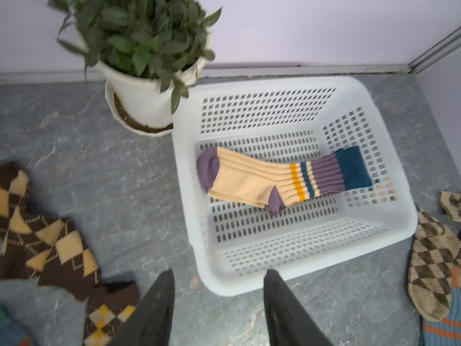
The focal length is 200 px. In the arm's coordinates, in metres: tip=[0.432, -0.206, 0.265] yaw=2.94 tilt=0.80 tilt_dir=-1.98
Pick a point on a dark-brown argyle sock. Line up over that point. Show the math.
Dark-brown argyle sock: pixel (43, 249)
Where the gripper would land: (185, 251)
Gap right in the picture ≈ -0.205 m
Gap up in the picture ≈ 0.007 m
Picture right, in the arm's axes = (cos(yaw), sin(yaw)) = (cos(2.94), sin(2.94)) = (-0.980, 0.200)
Picture up, in the arm's axes = (-sin(yaw), cos(yaw)) = (-0.200, -0.980)
Move = gap right × picture right + gap up × picture up = -0.205 × (-0.980, 0.200) + 0.007 × (-0.200, -0.980) = (0.199, -0.048) m
Goal = tip + move = (0.432, -0.206) + (0.199, -0.048) = (0.631, -0.254) m
Distance to move = √(0.199² + (-0.048)²) = 0.205 m
Already lined up (within 0.02 m)? 0.205 ≥ 0.02, so no
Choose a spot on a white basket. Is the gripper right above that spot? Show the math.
White basket: pixel (281, 120)
Where the gripper would land: (185, 251)
Gap right in the picture ≈ 0.182 m
Gap up in the picture ≈ 0.233 m
Picture right, in the arm's axes = (cos(yaw), sin(yaw)) = (cos(2.94), sin(2.94)) = (-0.980, 0.200)
Picture up, in the arm's axes = (-sin(yaw), cos(yaw)) = (-0.200, -0.980)
Move = gap right × picture right + gap up × picture up = 0.182 × (-0.980, 0.200) + 0.233 × (-0.200, -0.980) = (-0.225, -0.192) m
Goal = tip + move = (0.432, -0.206) + (-0.225, -0.192) = (0.207, -0.398) m
Distance to move = √((-0.225)² + (-0.192)²) = 0.296 m
Lined up (within 0.02 m)? 0.296 ≥ 0.02, so no
